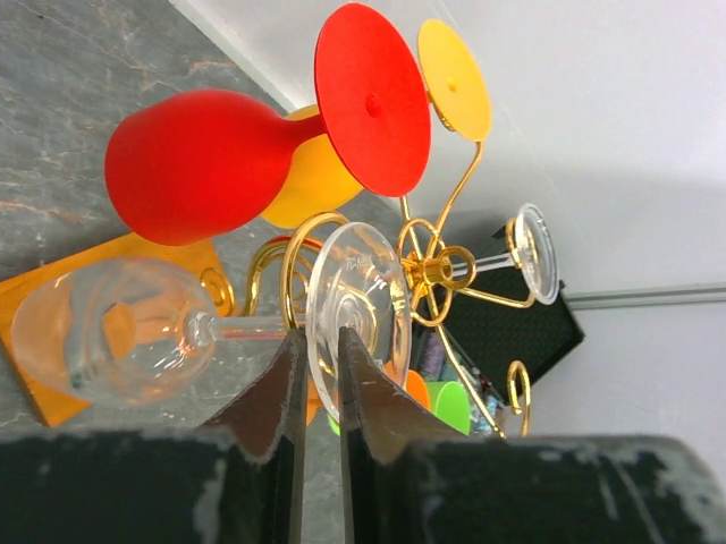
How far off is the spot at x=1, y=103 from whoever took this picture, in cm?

about 38.2 cm

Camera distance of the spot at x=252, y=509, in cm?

about 4.2 cm

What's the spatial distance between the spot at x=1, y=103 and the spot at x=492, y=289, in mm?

about 696 mm

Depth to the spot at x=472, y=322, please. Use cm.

about 83.5 cm

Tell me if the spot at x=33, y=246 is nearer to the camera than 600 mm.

yes

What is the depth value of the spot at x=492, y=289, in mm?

about 825 mm

